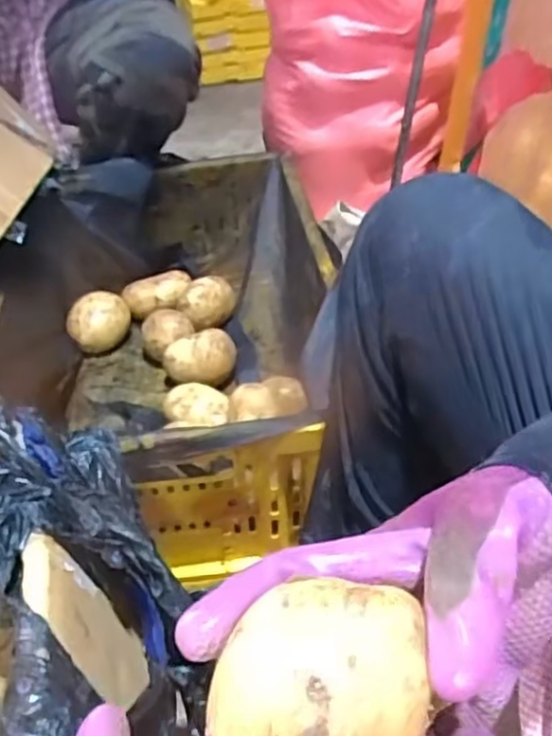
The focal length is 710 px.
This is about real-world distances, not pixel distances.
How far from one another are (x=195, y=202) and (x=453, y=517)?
0.913 metres

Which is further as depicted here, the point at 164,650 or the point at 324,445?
the point at 324,445

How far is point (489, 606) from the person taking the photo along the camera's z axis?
21.3 cm

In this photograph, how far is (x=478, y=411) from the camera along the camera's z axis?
458 millimetres

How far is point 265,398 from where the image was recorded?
2.763 ft

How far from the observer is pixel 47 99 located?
105.7 centimetres

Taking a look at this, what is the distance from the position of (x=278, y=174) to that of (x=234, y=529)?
55.1 cm

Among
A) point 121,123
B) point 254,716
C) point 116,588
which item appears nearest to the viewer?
point 254,716

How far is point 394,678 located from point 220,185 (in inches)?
36.87

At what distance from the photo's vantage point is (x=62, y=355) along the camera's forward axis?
997 millimetres

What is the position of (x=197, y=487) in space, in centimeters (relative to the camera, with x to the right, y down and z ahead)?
(-7.4, 11.2, 65.4)

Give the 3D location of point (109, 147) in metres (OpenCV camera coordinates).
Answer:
(-0.237, -0.310, 1.016)

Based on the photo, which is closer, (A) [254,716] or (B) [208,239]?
(A) [254,716]

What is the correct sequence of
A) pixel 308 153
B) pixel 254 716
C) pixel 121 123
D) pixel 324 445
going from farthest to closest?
pixel 308 153 → pixel 121 123 → pixel 324 445 → pixel 254 716

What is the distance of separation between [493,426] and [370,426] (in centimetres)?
11.0

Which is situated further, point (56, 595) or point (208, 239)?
point (208, 239)

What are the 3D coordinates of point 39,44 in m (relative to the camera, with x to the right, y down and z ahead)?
(-0.343, -0.466, 1.043)

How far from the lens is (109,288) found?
107.9 centimetres

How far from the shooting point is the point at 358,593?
219 millimetres

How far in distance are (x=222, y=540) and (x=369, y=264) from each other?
0.345 metres

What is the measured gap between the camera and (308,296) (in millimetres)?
883

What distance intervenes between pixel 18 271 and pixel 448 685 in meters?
0.924

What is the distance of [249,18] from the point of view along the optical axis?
67.01 inches
